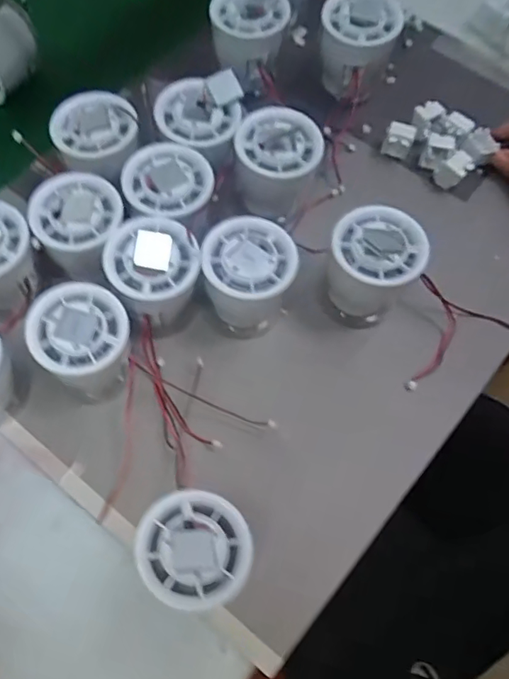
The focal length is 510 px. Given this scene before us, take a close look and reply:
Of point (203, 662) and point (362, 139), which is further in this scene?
point (362, 139)

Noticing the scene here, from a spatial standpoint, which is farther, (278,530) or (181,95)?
(181,95)

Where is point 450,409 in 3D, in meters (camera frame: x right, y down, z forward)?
(0.128, 0.050, 0.350)

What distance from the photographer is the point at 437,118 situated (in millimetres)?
435

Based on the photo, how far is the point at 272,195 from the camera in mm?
371

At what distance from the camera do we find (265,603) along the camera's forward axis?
272 millimetres

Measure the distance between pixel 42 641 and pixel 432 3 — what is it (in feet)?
1.999

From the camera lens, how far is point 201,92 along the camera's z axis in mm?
381

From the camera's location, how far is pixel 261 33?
1.350ft

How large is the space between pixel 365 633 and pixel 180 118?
17.72 inches

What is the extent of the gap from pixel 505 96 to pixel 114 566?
19.17 inches

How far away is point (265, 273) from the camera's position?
1.046 feet

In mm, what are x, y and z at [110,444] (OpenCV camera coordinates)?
(-98, 72, 325)

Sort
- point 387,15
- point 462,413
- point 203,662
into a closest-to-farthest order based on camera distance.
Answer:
point 203,662, point 462,413, point 387,15

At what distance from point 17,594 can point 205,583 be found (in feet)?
0.403

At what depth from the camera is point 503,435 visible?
59.4 centimetres

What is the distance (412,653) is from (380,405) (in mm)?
254

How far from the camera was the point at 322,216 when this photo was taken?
42.2 centimetres

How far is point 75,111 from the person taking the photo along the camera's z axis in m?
0.362

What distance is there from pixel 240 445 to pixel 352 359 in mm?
103

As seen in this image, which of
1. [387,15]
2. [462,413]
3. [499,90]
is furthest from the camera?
[499,90]

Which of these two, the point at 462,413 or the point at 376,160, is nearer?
the point at 462,413

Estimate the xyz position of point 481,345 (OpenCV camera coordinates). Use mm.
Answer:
(151, 9, 367)
